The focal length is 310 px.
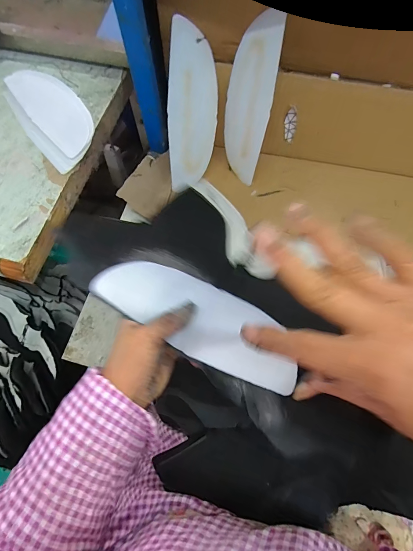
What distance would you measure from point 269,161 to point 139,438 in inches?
17.42

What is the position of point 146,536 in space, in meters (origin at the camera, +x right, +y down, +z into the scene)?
(-0.051, 0.221, 0.266)

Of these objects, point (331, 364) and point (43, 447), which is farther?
point (43, 447)

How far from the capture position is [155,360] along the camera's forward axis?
0.974 feet

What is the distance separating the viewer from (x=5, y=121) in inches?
20.20

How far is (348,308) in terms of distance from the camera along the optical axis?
0.165 meters

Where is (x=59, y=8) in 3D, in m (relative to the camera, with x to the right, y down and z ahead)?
(-0.285, -0.516, 0.607)

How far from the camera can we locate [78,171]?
0.483m

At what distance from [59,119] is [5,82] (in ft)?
0.475

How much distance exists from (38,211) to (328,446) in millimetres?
459

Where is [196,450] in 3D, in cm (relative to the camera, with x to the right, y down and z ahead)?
(-1.2, 20.7, 37.2)

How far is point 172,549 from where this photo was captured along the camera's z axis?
0.241m

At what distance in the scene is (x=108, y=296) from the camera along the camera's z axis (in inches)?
11.56

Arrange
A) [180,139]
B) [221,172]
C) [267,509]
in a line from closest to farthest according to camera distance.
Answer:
[267,509]
[180,139]
[221,172]

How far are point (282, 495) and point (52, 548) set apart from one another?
0.221 meters

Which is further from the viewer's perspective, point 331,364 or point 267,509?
point 267,509

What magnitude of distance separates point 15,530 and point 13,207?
38.3 centimetres

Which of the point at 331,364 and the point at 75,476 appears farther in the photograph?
the point at 75,476

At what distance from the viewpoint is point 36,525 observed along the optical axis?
0.819 feet

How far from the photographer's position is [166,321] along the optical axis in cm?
30.4

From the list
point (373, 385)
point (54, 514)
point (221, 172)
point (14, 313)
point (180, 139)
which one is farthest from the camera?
point (14, 313)

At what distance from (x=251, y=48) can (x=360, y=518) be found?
1.998 feet

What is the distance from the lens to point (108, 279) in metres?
0.296
